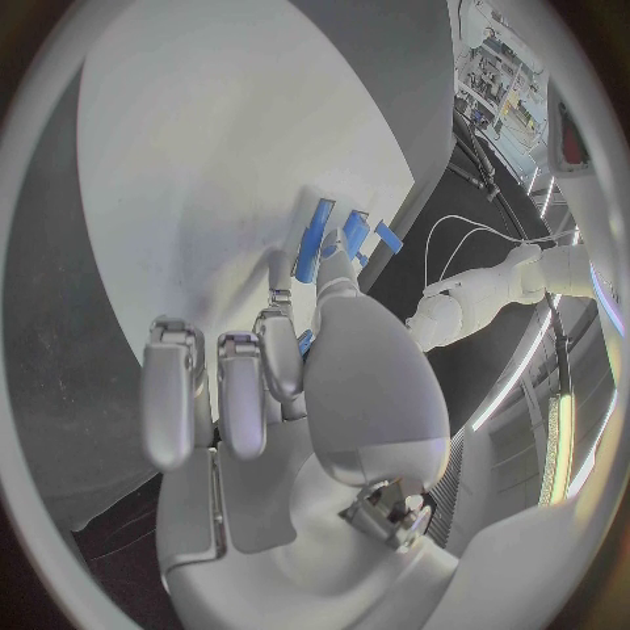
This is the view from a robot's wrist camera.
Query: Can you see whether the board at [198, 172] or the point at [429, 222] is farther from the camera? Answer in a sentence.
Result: That's the point at [429, 222].
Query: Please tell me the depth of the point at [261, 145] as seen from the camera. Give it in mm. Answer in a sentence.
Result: It's about 67 mm away.
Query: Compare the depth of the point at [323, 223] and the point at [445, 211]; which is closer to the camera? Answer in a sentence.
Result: I'd say the point at [323, 223].
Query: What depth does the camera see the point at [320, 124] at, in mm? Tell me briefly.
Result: Estimated at 80 mm.
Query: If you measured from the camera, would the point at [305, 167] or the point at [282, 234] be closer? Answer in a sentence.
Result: The point at [305, 167] is closest.
